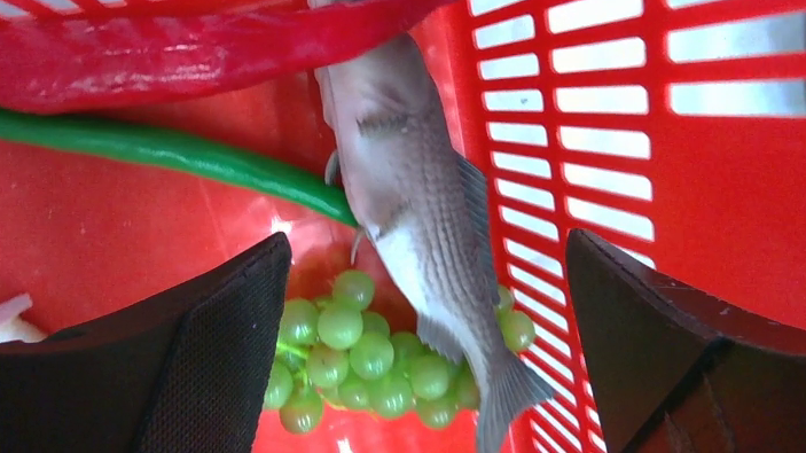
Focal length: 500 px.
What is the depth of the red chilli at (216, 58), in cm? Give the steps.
Actual size: about 2.5 cm
Opposite edges: (212, 14), (220, 91)
Apparent size = sqrt((220 - 212)^2 + (91 - 14)^2) = 77 px
Distance from the camera = focal length * actual size / apparent size = 500 * 2.5 / 77 = 16.2 cm
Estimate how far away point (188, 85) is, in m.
0.16
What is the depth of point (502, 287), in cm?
25.1
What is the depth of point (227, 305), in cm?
10.2
